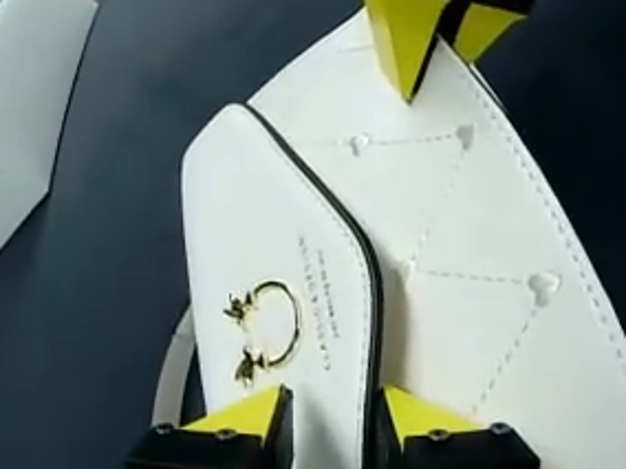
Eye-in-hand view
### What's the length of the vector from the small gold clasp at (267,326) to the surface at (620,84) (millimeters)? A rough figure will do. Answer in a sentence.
It's about 164 millimetres.

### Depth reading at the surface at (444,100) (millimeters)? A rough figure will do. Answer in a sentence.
Its depth is about 130 millimetres.

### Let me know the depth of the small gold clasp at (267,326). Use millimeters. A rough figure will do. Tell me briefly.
Estimated at 140 millimetres.

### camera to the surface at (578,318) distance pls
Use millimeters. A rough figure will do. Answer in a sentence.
It's about 90 millimetres away.

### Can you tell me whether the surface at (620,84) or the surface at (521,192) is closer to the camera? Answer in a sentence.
The surface at (521,192) is closer.

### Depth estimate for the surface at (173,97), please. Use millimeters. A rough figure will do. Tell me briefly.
350 millimetres, roughly.

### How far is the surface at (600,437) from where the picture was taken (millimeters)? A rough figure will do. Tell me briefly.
Approximately 79 millimetres.

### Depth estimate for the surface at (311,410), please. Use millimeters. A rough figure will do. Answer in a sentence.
I'd estimate 120 millimetres.

